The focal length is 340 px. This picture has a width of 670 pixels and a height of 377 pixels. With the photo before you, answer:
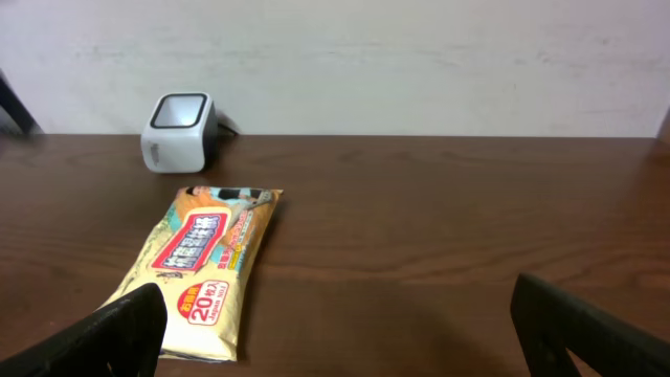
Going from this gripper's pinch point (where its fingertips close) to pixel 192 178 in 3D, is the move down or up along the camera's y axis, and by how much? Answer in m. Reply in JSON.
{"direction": "up", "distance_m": 0.047}

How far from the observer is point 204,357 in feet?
0.765

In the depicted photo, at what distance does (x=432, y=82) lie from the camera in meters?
0.552

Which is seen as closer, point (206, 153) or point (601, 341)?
point (601, 341)

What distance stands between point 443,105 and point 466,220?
25.6 cm

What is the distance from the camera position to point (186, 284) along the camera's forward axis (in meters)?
0.262

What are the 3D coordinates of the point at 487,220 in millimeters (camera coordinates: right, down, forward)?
(178, 38, 387)

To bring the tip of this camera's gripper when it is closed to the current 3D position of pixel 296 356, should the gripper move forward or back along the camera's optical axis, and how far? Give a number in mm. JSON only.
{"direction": "forward", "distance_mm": 156}

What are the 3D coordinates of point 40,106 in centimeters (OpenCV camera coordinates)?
(-52.4, -14.5, 60.4)

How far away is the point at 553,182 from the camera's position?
1.494ft

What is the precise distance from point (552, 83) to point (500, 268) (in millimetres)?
384

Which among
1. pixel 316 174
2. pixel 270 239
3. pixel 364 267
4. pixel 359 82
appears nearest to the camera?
pixel 364 267

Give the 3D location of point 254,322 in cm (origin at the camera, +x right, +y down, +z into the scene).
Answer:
(-6.3, 11.0, 27.7)

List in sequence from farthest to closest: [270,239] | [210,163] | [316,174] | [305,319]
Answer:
[210,163], [316,174], [270,239], [305,319]

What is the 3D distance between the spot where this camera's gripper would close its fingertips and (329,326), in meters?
0.194

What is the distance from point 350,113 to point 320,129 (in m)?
0.059

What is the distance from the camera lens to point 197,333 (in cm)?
23.3

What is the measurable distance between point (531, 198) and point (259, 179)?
35.8cm

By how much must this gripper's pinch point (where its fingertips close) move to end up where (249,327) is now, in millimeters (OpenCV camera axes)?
(-66, 78, 179)

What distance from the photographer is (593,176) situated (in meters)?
0.467

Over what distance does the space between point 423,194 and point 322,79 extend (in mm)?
259

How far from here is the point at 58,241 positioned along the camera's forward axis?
0.369 m

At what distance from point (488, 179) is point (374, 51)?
260 mm

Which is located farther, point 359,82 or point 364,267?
point 359,82

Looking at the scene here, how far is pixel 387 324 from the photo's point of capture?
0.895 ft

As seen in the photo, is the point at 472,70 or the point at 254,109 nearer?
the point at 472,70

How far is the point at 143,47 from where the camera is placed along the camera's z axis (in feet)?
1.787
